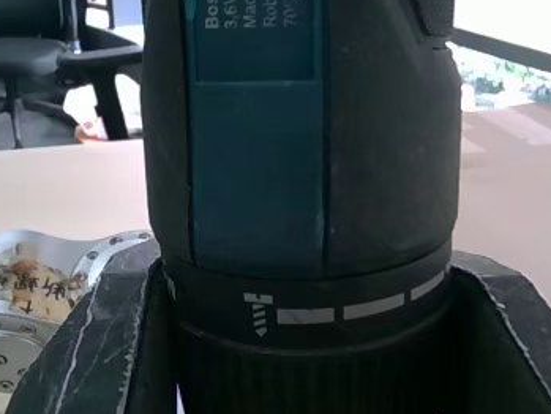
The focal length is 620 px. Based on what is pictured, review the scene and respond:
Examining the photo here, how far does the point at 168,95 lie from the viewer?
0.224 ft

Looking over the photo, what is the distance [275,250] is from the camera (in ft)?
0.225

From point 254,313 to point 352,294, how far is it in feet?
0.037

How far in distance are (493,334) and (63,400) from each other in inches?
1.86

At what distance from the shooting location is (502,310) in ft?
0.235

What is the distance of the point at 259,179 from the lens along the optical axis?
6.7cm

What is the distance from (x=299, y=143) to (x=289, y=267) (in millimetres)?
14

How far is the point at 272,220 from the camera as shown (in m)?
0.068

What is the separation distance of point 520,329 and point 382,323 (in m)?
0.015

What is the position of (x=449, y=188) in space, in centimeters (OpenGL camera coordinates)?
(2.0, 0.2, -7.4)

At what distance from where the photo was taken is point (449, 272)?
79 millimetres

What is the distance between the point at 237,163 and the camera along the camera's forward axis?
6.7 cm

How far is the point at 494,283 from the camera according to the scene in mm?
76

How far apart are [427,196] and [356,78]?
0.016 meters

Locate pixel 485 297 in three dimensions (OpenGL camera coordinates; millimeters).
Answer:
(25, -11, -75)

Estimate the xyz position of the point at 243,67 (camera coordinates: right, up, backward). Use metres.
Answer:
(-0.003, 0.015, -0.065)

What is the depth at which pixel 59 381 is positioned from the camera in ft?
0.203
